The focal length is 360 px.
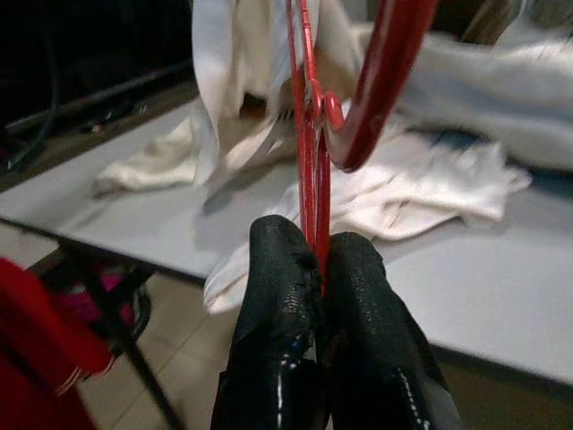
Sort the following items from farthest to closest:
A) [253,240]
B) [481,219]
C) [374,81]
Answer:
1. [481,219]
2. [253,240]
3. [374,81]

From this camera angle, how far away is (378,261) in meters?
0.081

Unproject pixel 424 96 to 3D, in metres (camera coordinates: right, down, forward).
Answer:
(0.131, -0.109, 0.335)

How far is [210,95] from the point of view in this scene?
297 mm

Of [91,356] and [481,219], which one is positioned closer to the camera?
[481,219]

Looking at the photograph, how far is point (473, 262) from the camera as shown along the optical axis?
0.241 meters

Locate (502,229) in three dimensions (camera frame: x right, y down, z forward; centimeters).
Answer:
(15.9, 1.2, 26.1)

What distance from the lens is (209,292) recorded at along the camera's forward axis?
9.59 inches

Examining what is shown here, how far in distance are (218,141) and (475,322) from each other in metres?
0.245

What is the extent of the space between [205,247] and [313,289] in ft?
0.860

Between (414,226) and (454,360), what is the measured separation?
10.0cm

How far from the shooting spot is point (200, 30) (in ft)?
0.948

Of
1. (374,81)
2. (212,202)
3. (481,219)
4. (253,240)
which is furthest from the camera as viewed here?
(212,202)

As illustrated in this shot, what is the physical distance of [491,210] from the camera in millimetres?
269

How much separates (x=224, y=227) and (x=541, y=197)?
266 millimetres

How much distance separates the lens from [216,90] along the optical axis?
0.298 metres

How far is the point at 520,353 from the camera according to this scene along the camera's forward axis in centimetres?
18.6

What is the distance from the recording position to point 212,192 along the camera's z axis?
0.396 meters

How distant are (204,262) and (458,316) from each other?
193mm

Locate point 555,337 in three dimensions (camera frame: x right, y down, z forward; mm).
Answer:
(144, 66, 191)

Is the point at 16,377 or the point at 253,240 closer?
the point at 253,240

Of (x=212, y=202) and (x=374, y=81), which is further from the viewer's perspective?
(x=212, y=202)

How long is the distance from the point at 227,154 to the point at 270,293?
306mm
